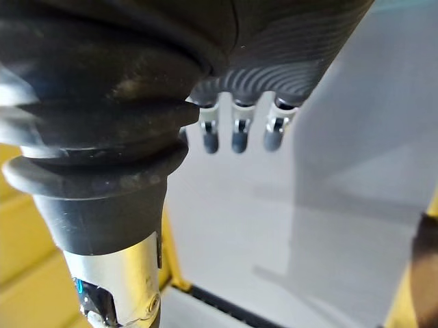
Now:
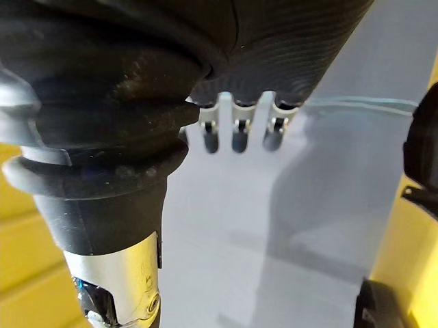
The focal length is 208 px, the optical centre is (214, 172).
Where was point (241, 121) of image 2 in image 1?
on the gripper
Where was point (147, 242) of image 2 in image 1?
on the gripper
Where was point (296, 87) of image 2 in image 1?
on the gripper
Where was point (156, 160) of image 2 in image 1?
on the gripper
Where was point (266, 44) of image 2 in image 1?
on the gripper
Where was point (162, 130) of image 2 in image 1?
on the gripper
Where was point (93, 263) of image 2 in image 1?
on the gripper
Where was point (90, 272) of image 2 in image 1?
on the gripper
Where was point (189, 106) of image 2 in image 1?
on the gripper
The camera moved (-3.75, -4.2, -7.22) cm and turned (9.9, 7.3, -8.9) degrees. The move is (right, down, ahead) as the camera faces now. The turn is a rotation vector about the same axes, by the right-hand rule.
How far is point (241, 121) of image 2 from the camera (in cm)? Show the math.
In image 1: it moves with the camera, so can't triangulate
Depth by eye ≈ 15.7 cm
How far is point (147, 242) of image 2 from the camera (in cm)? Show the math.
In image 1: it moves with the camera, so can't triangulate
Depth by eye ≈ 7.4 cm
